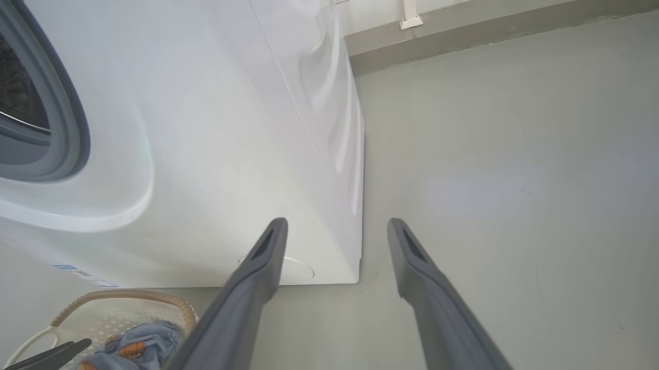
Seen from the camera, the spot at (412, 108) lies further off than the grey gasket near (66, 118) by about 43.9 cm.
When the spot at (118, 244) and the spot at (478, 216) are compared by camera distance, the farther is the spot at (478, 216).
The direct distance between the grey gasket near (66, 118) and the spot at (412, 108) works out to 64.1 cm.
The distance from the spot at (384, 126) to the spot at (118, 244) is 57.5 cm.
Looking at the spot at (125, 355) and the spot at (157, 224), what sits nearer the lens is the spot at (157, 224).
